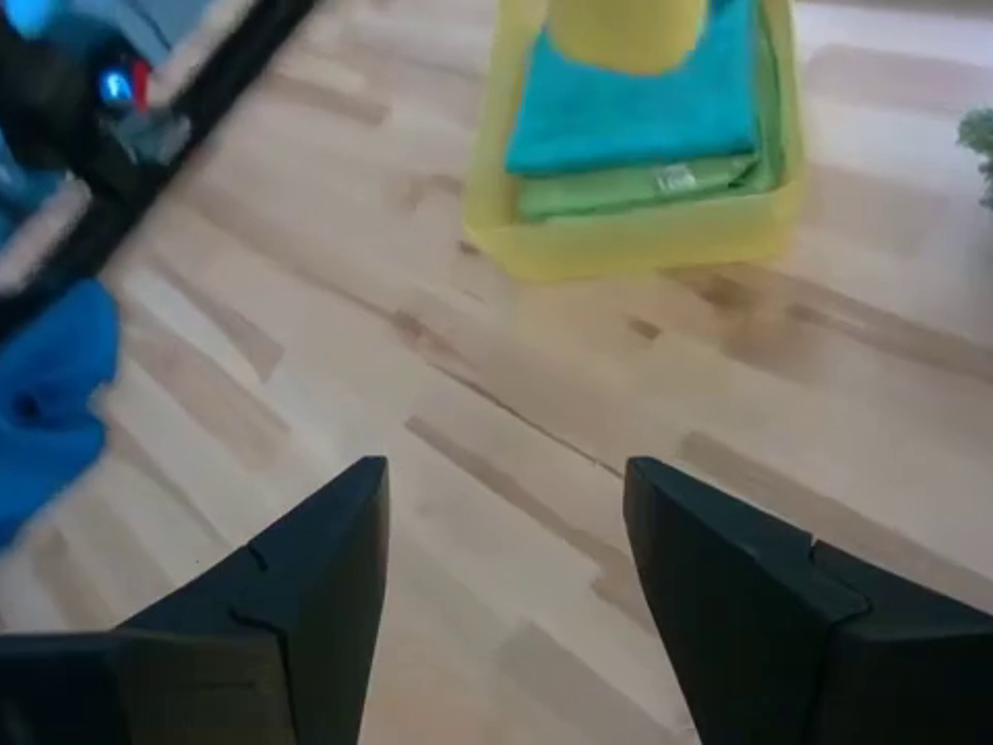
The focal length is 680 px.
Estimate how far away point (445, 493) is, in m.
0.405
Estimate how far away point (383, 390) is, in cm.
45.8
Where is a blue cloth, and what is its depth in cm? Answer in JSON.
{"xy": [603, 116], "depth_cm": 43.7}
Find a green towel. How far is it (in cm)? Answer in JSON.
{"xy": [594, 193], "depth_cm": 43.2}
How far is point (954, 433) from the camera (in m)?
0.308
